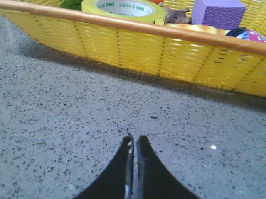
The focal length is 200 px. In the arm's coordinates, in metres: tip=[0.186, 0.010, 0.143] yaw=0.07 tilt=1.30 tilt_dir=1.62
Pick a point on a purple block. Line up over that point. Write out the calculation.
Purple block: pixel (218, 12)
Going straight down, the gripper lands at: (131, 183)
Gap right in the image ≈ 0.126 m
Gap up in the image ≈ 0.238 m
Image right, in the arm's axes = (cos(yaw), sin(yaw)) = (cos(0.07), sin(0.07)) = (0.998, 0.070)
Image up, in the arm's axes = (-sin(yaw), cos(yaw)) = (-0.070, 0.998)
Move = gap right · image right + gap up · image up = 0.126 · (0.998, 0.070) + 0.238 · (-0.070, 0.998) = (0.109, 0.246) m
Goal = tip + move = (0.186, 0.010) + (0.109, 0.246) = (0.295, 0.256) m
Distance to move = √(0.109² + 0.246²) = 0.269 m
Already lined up (within 0.02 m)? 0.269 ≥ 0.02, so no
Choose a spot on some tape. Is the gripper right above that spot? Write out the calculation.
Tape: pixel (125, 9)
Going straight down, the gripper lands at: (131, 183)
Gap right in the image ≈ -0.011 m
Gap up in the image ≈ 0.254 m
Image right, in the arm's axes = (cos(yaw), sin(yaw)) = (cos(0.07), sin(0.07)) = (0.998, 0.070)
Image up, in the arm's axes = (-sin(yaw), cos(yaw)) = (-0.070, 0.998)
Move = gap right · image right + gap up · image up = -0.011 · (0.998, 0.070) + 0.254 · (-0.070, 0.998) = (-0.029, 0.253) m
Goal = tip + move = (0.186, 0.010) + (-0.029, 0.253) = (0.157, 0.263) m
Distance to move = √((-0.029)² + 0.253²) = 0.255 m
Lined up (within 0.02 m)? 0.255 ≥ 0.02, so no
